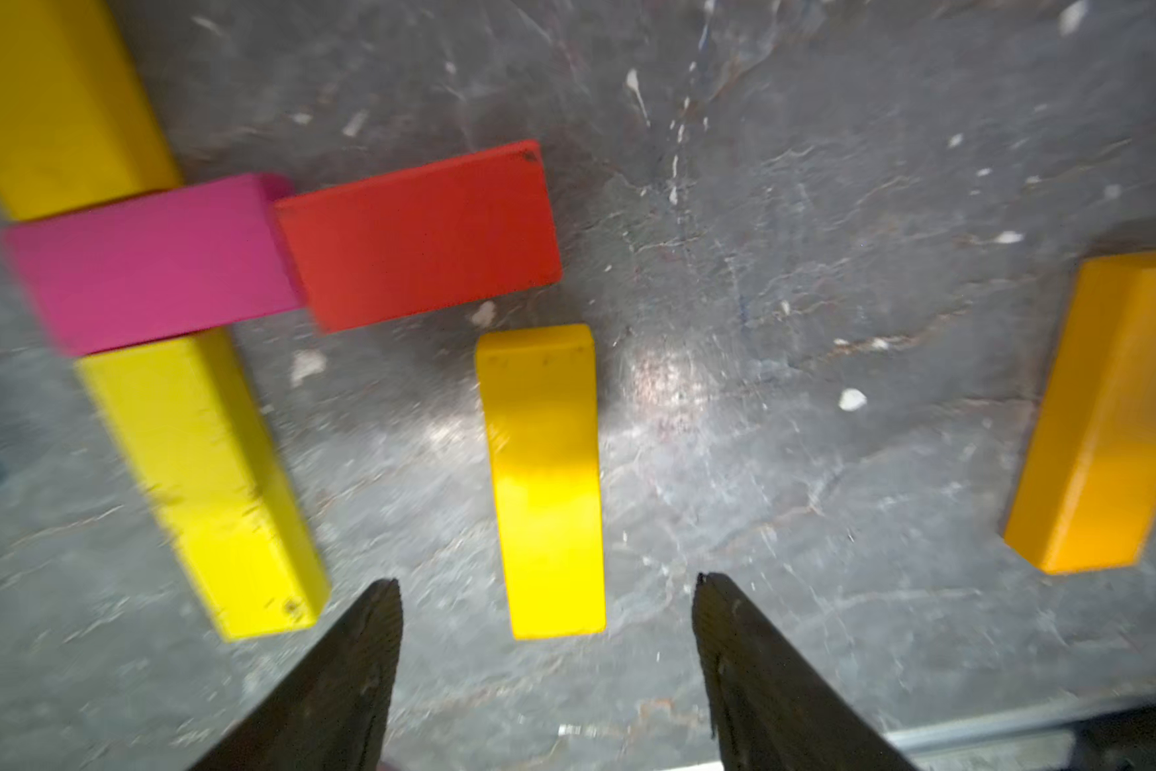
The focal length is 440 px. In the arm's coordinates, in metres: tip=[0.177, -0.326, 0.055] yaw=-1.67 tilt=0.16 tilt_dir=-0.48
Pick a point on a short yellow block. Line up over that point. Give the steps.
Short yellow block: at (543, 478)
Where the gripper would land: (540, 515)
Error right in the image ≈ 0.001 m
Error up in the image ≈ 0.011 m
Image right, in the arm's axes = (cos(yaw), sin(yaw)) = (cos(-1.67), sin(-1.67)) = (-0.099, -0.995)
Image up, in the arm's axes = (-sin(yaw), cos(yaw)) = (0.995, -0.099)
Move = error right · image right + error up · image up = 0.001 · (-0.099, -0.995) + 0.011 · (0.995, -0.099) = (0.011, -0.002) m
Goal = tip + move = (0.177, -0.326) + (0.011, -0.002) = (0.188, -0.328) m
Distance to move = √(0.011² + (-0.002)²) = 0.011 m
Already lined up (within 0.02 m)? 0.011 < 0.02, so yes
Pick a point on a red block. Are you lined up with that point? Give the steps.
Red block: at (422, 235)
Where the gripper would land: (540, 515)
Error right in the image ≈ -0.026 m
Error up in the image ≈ 0.072 m
Image right, in the arm's axes = (cos(yaw), sin(yaw)) = (cos(-1.67), sin(-1.67)) = (-0.099, -0.995)
Image up, in the arm's axes = (-sin(yaw), cos(yaw)) = (0.995, -0.099)
Move = error right · image right + error up · image up = -0.026 · (-0.099, -0.995) + 0.072 · (0.995, -0.099) = (0.074, 0.019) m
Goal = tip + move = (0.177, -0.326) + (0.074, 0.019) = (0.251, -0.307) m
Distance to move = √(0.074² + 0.019²) = 0.076 m
Lined up (within 0.02 m)? 0.076 ≥ 0.02, so no
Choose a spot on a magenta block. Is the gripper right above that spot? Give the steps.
Magenta block: at (147, 265)
Where the gripper would land: (540, 515)
Error right in the image ≈ -0.088 m
Error up in the image ≈ 0.066 m
Image right, in the arm's axes = (cos(yaw), sin(yaw)) = (cos(-1.67), sin(-1.67)) = (-0.099, -0.995)
Image up, in the arm's axes = (-sin(yaw), cos(yaw)) = (0.995, -0.099)
Move = error right · image right + error up · image up = -0.088 · (-0.099, -0.995) + 0.066 · (0.995, -0.099) = (0.074, 0.081) m
Goal = tip + move = (0.177, -0.326) + (0.074, 0.081) = (0.251, -0.245) m
Distance to move = √(0.074² + 0.081²) = 0.110 m
Lined up (within 0.02 m)? 0.110 ≥ 0.02, so no
